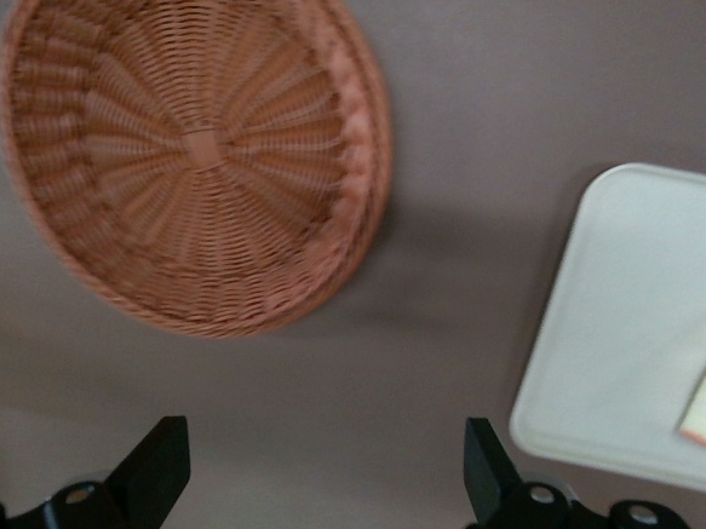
<question>Using depth, how far is point (x=58, y=249) from point (x=669, y=63), in millimetres? Roughly is fine.</question>
<answer>around 477 millimeters</answer>
<question>Using depth, how far is point (x=293, y=477) from point (x=526, y=205), in millimetres? Roughly is fine.</question>
<answer>around 350 millimeters</answer>
<question>Using depth, how far is point (x=652, y=424) from point (x=59, y=180), in millimetres? Roughly is fine.</question>
<answer>around 544 millimeters</answer>
